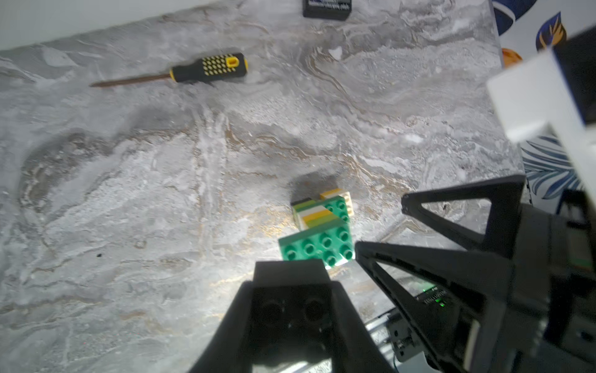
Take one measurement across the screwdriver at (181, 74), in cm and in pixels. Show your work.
Physical span ≈ 17.9 cm
Opposite edges: (104, 87), (247, 63)
Span in pixels = √((247 − 104)² + (87 − 63)²) = 145 px
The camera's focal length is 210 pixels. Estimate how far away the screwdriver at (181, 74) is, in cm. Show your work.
Distance from the camera = focal length × physical span / span in pixels = 210 × 17.9 / 145 = 25.9 cm
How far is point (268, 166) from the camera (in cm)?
30.0
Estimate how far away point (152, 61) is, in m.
0.266
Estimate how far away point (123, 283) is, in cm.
27.6
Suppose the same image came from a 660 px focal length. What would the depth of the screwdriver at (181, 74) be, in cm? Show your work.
Distance from the camera = focal length × physical span / span in pixels = 660 × 17.9 / 145 = 81.5 cm
